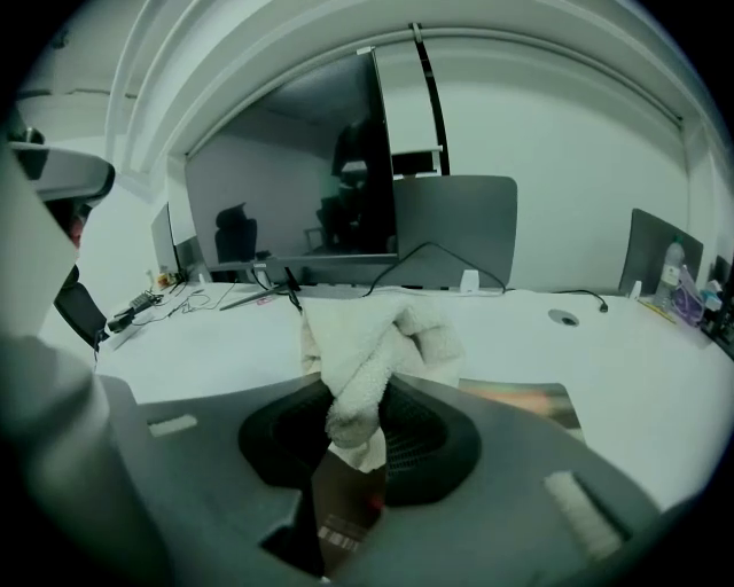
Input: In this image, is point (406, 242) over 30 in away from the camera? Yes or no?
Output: No.
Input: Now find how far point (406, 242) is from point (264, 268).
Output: Around 28.9 cm.
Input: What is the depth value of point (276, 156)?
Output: Around 22.2 cm.
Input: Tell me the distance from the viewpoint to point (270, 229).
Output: Around 28.3 cm.
